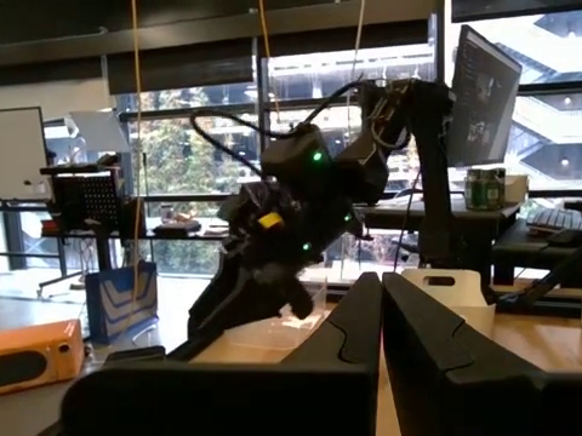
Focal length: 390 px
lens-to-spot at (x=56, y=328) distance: 8 ft.
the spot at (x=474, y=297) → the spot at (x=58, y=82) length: 15 ft.
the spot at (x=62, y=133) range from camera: 13 ft.
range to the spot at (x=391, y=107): 2 ft.
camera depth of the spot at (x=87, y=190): 8 ft.
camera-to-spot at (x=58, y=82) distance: 14 ft.
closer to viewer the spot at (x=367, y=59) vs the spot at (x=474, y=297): The spot at (x=474, y=297).
